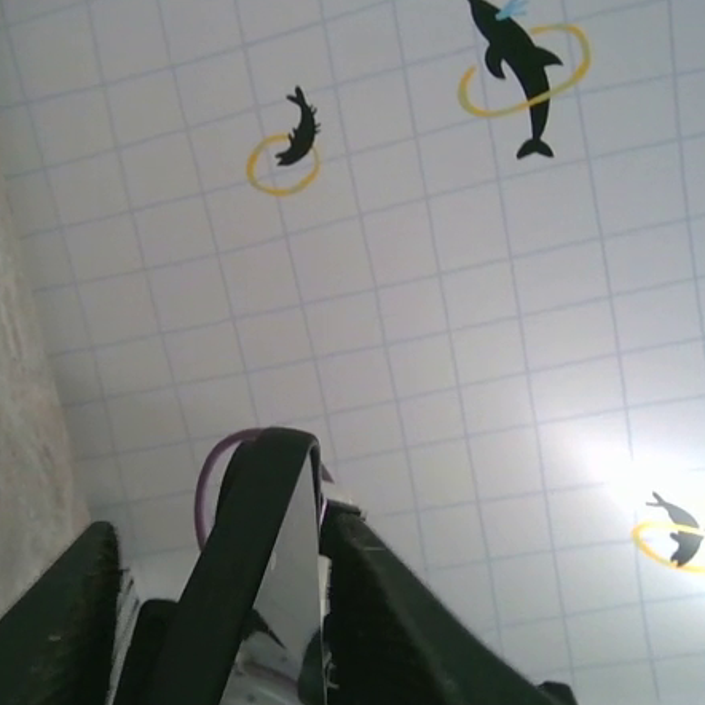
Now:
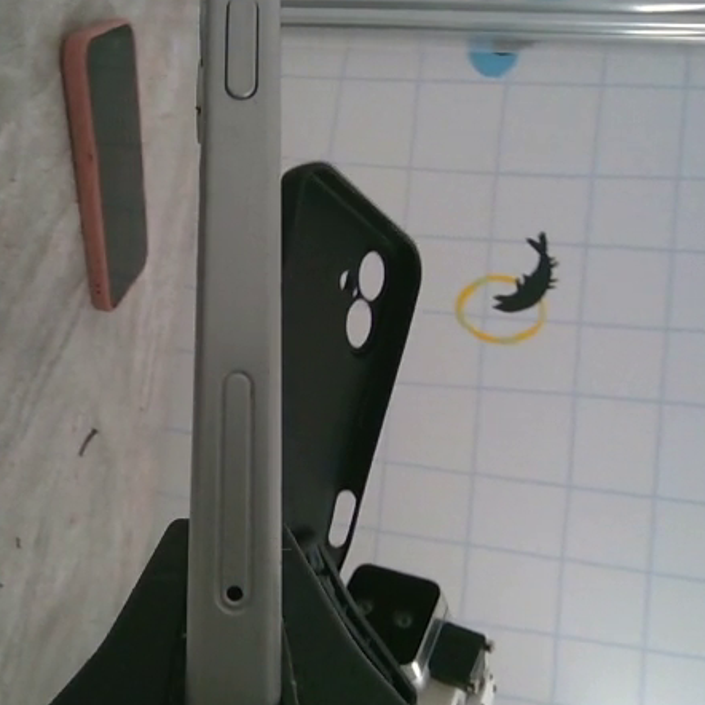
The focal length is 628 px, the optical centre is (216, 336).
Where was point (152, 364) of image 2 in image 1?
[9, 322]
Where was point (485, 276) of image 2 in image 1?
[263, 140]
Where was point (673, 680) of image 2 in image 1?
[482, 399]
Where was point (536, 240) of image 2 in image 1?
[294, 94]
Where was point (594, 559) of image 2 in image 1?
[407, 335]
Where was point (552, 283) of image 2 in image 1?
[317, 127]
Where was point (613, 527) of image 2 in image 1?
[415, 306]
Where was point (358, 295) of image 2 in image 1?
moved
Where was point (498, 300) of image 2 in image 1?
[279, 158]
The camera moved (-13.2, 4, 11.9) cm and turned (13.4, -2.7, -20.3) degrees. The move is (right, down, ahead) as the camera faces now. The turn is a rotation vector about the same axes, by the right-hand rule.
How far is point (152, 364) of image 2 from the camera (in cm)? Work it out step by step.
Same point in image 1: (9, 322)
Lens distortion: small
Without the rotation = (9, 322) rotated by (-13.4, 2.7, 20.3) degrees = (31, 401)
Parallax in x = 31 − 152 = -121 px
Pixels from centre = 31 − 216 = -185 px
Depth = (focal length × move right − pixels from centre × move ahead) / parallax = (628 × (-13.2) − (-185) × 11.9) / (-121) = (-8289.6 − (-2201.5)) / (-121) = -6088.1 / (-121) = 50.3 cm
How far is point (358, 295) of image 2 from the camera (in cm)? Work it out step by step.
Same point in image 1: it moved, so can't triangulate
Depth ≈ 20.6 cm
